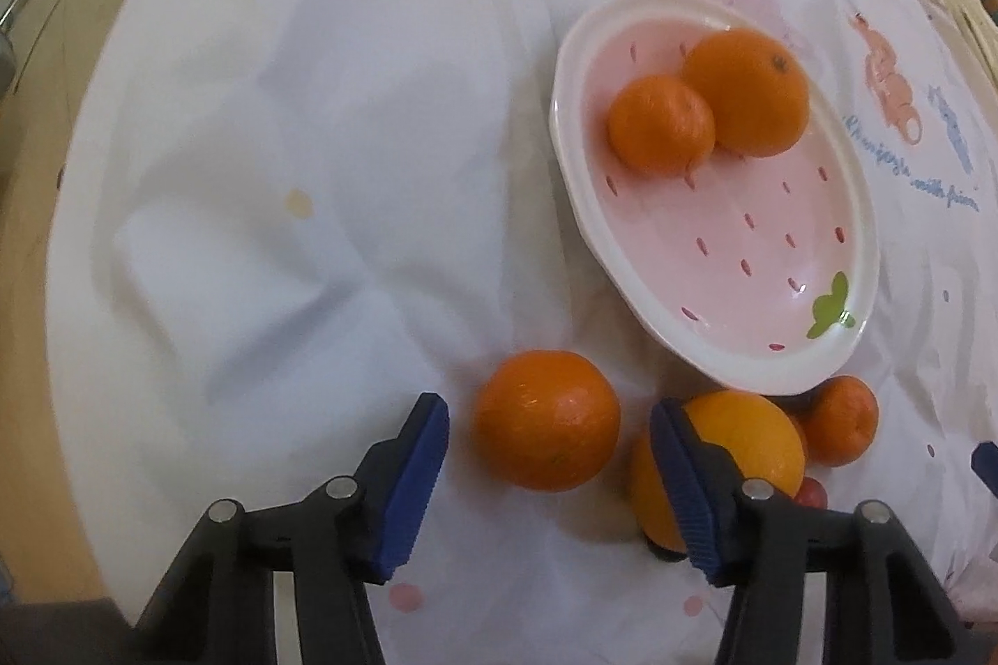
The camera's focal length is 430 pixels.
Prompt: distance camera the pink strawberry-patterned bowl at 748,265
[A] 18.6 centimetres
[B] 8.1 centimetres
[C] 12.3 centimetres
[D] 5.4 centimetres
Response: [A]

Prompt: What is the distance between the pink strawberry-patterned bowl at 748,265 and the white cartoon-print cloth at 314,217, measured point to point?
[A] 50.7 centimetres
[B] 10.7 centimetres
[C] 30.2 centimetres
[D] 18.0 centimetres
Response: [D]

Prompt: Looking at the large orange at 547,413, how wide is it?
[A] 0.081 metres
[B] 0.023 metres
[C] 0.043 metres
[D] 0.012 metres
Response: [C]

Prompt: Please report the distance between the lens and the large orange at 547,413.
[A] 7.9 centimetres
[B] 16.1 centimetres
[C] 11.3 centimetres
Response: [C]

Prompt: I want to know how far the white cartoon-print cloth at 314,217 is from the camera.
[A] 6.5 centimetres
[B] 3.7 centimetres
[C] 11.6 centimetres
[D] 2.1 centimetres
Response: [C]

